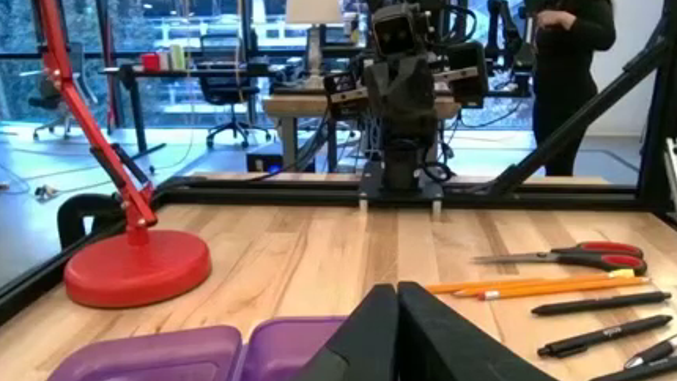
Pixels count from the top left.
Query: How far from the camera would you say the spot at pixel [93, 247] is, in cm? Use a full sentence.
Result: The range from the camera to the spot at pixel [93, 247] is 56.4 cm.
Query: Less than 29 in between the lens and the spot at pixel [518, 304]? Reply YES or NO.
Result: YES
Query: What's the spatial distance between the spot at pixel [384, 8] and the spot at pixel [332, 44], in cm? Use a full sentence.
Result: The actual distance between the spot at pixel [384, 8] and the spot at pixel [332, 44] is close to 193.0 cm.
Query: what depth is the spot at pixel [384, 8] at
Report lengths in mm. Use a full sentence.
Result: The camera sees the spot at pixel [384, 8] at a depth of 593 mm.
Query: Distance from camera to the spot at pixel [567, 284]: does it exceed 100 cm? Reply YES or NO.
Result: NO
